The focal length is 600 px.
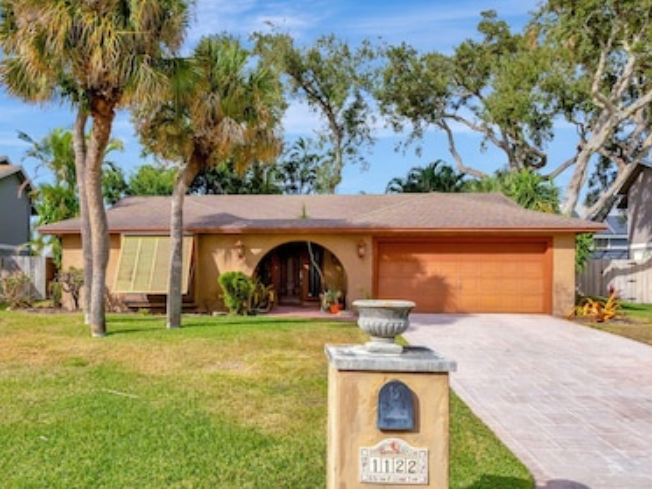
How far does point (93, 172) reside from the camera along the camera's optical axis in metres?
11.8

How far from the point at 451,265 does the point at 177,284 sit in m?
8.76

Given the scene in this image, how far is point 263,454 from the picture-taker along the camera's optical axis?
5.69 meters

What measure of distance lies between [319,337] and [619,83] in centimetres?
2179

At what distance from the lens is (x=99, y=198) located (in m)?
11.9

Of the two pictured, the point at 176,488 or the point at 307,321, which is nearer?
the point at 176,488

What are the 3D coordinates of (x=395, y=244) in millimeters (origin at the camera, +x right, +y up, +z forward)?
(2064, -31, 18808)

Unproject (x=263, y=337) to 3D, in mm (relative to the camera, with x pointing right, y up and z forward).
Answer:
(-1294, -1910, 12108)

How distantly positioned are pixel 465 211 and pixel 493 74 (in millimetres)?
17137

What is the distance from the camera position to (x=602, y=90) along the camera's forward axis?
30537mm

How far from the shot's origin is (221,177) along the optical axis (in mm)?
33812

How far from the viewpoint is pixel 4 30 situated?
1151 cm

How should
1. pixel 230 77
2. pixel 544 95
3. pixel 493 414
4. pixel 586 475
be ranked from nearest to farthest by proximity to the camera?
pixel 586 475 < pixel 493 414 < pixel 230 77 < pixel 544 95

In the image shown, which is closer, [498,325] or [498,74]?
[498,325]

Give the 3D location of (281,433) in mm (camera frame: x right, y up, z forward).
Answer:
(-493, -2052, 6363)

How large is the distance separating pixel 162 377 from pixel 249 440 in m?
3.03

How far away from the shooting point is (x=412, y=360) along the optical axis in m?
3.41

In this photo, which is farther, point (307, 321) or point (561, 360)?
point (307, 321)

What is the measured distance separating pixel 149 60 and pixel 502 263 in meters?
12.0

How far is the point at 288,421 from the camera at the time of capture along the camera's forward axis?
6.80m

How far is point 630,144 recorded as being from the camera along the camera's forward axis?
110 feet

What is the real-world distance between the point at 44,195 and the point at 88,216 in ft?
42.9

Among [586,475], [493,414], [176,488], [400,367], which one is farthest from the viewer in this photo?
[493,414]
